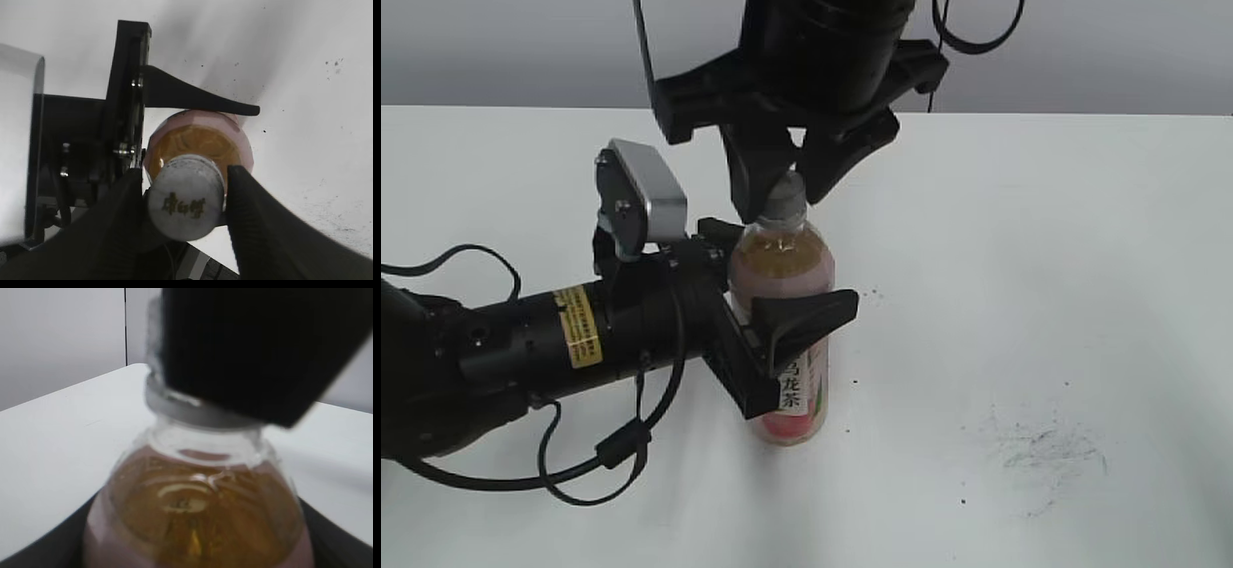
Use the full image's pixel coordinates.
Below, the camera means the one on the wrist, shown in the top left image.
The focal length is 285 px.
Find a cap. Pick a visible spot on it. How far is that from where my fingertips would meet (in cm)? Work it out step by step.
Where the fingertips would meet: pixel (184, 189), depth ≈ 12.1 cm
Cap: pixel (184, 204), depth ≈ 10.7 cm
Ahead = object depth - fingertip depth = 10.7 - 12.1 = -1.4 cm
Right of the fingertips ≈ 0.0 cm
Down from the fingertips ≈ 0.3 cm
Straight-line distance = sqrt(ahead^2 + right^2 + down^2) = sqrt((-1.4)^2 + 0.0^2 + 0.3^2) = 1.4 cm
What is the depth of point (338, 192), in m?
0.317
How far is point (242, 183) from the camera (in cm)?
10.0
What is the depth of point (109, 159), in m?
0.150
